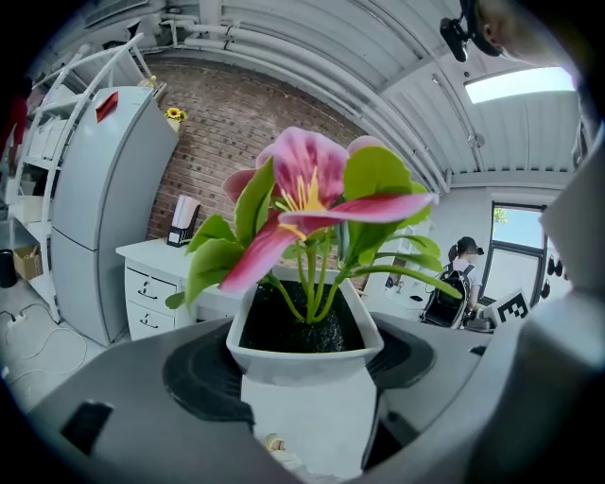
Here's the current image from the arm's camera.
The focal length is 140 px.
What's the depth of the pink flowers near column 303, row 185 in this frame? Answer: 7.7cm
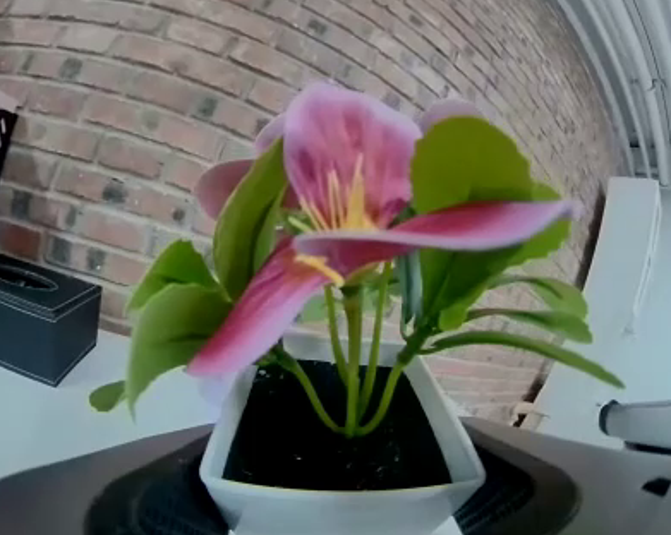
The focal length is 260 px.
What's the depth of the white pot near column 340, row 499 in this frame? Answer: 4.8cm
